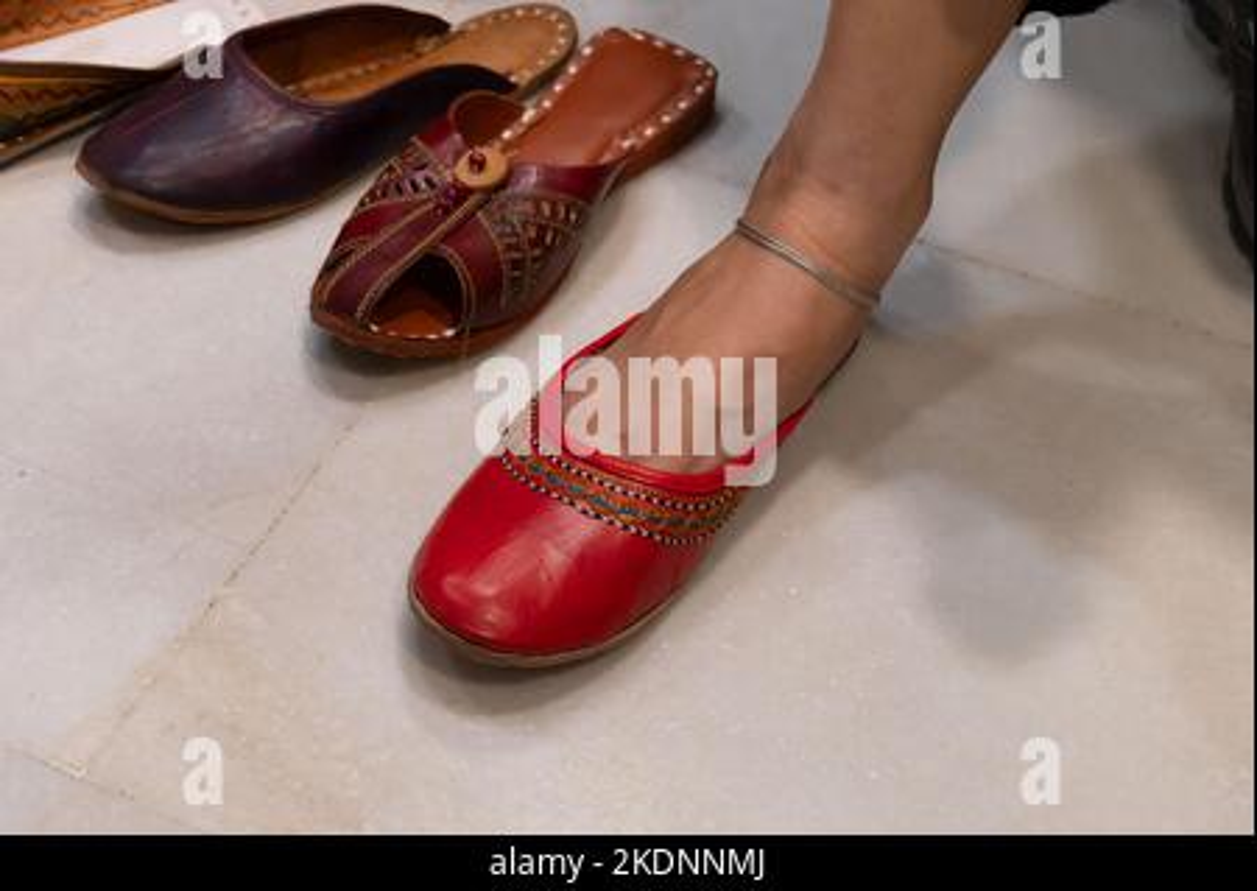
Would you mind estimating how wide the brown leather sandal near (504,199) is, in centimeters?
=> approx. 8.8 cm
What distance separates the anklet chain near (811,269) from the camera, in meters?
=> approx. 0.776 m
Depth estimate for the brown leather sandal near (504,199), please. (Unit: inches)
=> approx. 32.5 in
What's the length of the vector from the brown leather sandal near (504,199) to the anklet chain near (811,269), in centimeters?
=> approx. 14.5 cm
